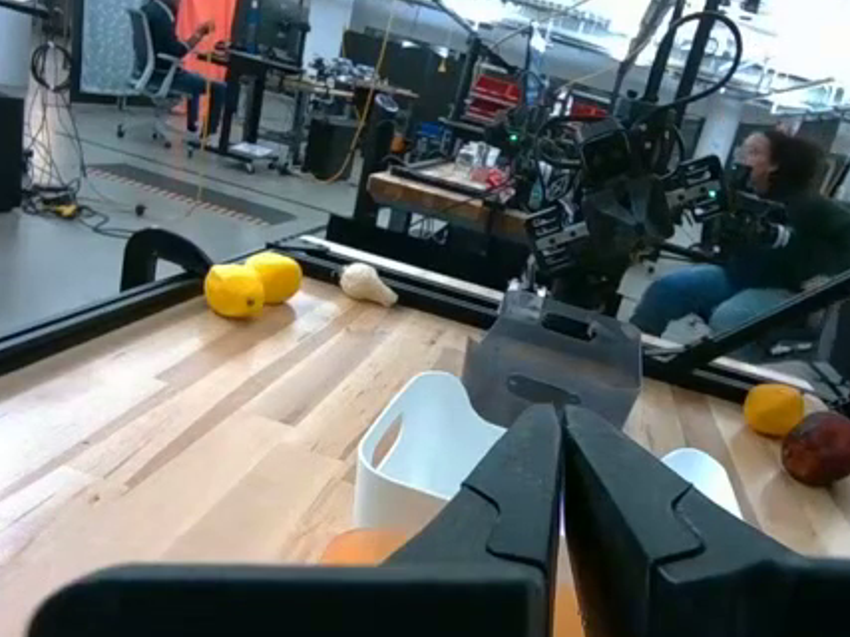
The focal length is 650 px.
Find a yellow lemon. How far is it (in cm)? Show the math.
Location: (233, 287)
Endpoints: (206, 291), (263, 291)
Size in pixels = 263 - 206 = 57 px
Real size ≈ 5.2 cm
Distance = focal length × real size / size in pixels = 650 × 5.2 / 57 = 59.3 cm
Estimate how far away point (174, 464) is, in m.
0.386
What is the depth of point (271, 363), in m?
0.543
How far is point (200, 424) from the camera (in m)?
0.434
